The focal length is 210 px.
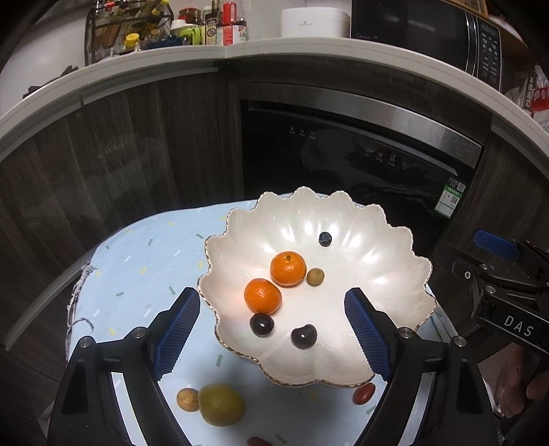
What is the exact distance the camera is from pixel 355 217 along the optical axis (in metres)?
0.309

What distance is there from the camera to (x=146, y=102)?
1.091 feet

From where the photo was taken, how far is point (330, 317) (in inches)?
9.31

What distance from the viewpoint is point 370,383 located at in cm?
16.9

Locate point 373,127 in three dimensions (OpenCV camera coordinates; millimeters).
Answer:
(204, -210, 342)

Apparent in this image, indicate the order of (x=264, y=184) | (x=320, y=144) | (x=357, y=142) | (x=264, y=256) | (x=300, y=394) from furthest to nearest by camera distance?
(x=264, y=184) → (x=320, y=144) → (x=357, y=142) → (x=264, y=256) → (x=300, y=394)

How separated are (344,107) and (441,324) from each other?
0.420m

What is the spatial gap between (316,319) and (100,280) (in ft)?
1.116

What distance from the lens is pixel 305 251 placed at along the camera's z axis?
316mm

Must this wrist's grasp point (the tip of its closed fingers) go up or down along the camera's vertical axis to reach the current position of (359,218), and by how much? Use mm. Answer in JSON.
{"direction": "up", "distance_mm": 59}

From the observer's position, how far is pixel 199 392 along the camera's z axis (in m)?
0.147

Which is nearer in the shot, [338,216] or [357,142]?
[338,216]

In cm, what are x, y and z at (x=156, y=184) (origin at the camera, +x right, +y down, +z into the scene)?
(-28.5, -12.5, 46.5)

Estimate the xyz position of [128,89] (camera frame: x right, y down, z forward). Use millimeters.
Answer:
(-290, -296, 280)

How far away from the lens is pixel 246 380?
18.7 centimetres

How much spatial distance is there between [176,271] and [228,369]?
0.536ft

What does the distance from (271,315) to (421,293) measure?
0.187 metres

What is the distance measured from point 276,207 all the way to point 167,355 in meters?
0.273

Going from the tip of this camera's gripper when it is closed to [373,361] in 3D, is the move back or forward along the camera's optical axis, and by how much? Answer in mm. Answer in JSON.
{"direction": "back", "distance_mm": 60}

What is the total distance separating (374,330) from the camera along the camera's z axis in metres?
0.073

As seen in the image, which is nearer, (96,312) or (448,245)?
(448,245)

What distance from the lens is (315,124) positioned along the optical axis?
0.415 metres

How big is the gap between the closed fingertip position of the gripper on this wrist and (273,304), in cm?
10.2

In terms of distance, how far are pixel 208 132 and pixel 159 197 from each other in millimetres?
224

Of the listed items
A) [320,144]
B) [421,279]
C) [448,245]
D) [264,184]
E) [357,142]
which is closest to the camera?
[448,245]

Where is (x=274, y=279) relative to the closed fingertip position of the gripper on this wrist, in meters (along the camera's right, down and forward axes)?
(0.006, 0.023, 0.133)

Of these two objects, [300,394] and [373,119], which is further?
[373,119]
